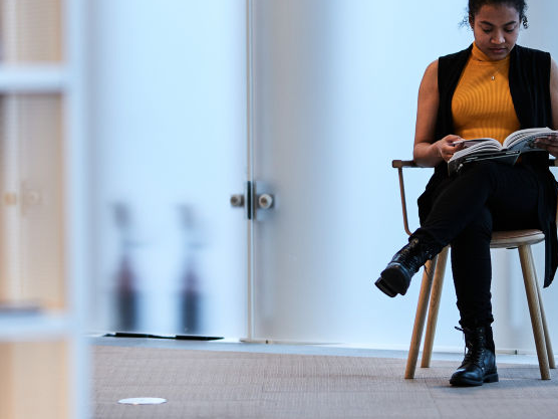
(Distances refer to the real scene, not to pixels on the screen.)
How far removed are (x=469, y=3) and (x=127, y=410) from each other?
184cm

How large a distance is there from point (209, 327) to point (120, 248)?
48cm

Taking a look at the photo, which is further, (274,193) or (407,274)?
(274,193)

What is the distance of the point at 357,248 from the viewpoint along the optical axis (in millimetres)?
10586

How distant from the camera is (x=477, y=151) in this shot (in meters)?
8.61

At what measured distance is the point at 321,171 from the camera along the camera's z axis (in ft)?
35.0

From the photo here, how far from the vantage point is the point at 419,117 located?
9.22 meters

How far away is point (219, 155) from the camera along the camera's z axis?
432 inches

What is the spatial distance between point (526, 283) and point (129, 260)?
2.70 meters

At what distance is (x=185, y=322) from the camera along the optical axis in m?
11.0

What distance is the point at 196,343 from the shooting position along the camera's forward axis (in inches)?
427

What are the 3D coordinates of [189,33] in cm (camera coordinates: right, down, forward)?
(-32, -62, 1100)

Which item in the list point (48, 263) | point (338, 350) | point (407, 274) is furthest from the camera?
point (338, 350)

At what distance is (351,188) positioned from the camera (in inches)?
418

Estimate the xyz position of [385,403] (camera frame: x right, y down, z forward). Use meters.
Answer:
(0.29, 0.52, 8.30)

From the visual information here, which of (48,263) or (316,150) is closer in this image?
(48,263)

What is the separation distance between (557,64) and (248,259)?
1.66 meters

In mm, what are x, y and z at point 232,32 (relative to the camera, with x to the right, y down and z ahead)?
(-164, -621, 10905)

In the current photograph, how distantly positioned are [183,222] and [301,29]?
0.88 metres

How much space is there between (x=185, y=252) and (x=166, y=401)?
2661 millimetres

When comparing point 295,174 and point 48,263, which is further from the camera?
point 295,174

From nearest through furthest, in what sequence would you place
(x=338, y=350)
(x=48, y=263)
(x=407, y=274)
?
(x=48, y=263)
(x=407, y=274)
(x=338, y=350)

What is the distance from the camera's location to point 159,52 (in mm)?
11074
